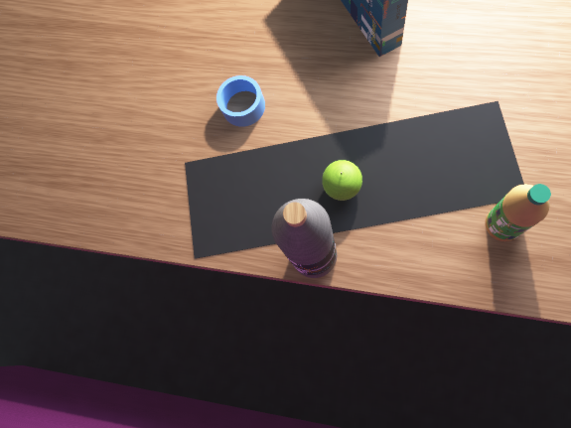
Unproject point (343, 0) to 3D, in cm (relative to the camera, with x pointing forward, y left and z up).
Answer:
(106.5, -12.9, 47.5)

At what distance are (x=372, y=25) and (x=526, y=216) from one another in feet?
1.60

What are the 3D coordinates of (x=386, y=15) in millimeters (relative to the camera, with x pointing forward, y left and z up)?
(905, -192, 376)

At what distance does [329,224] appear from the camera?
0.70 metres

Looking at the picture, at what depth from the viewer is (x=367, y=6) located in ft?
3.10

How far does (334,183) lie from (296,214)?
27.7 cm

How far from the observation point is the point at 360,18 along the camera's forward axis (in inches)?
39.97

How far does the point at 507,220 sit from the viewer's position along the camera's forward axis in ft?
2.60

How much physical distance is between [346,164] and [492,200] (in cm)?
29.0

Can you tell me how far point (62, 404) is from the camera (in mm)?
1224

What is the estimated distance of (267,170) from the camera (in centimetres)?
99.6

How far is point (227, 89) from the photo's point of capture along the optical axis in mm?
1026

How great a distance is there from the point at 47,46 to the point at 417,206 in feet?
3.07

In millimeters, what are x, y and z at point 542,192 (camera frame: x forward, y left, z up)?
(717, -389, 33)

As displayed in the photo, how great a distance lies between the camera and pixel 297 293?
168.2 cm

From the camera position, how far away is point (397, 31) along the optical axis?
97.2 centimetres
